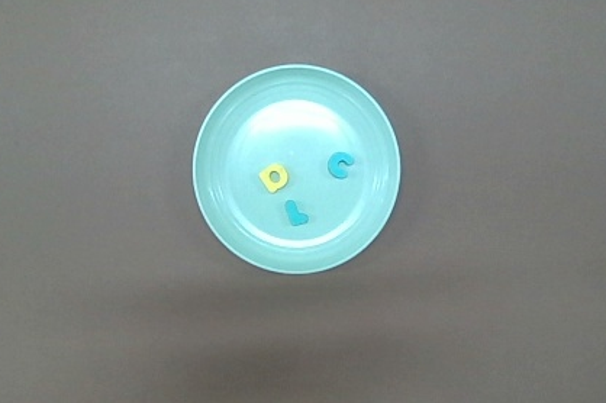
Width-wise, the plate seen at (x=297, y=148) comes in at 196mm.
